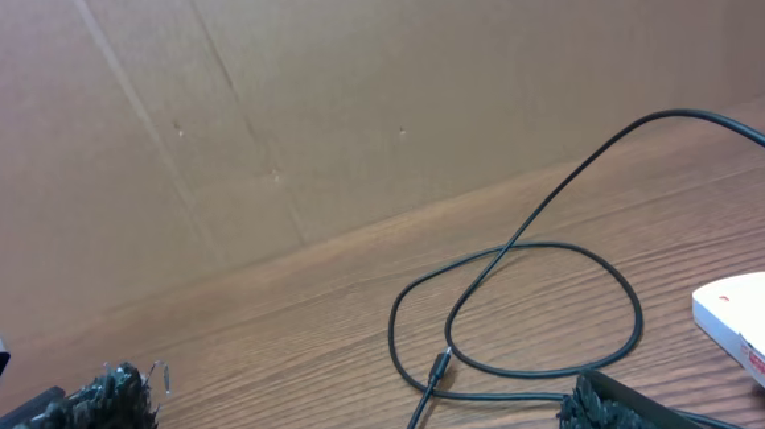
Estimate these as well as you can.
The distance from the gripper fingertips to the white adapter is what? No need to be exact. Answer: From the end effector fingertips to the white adapter it is 29 cm.
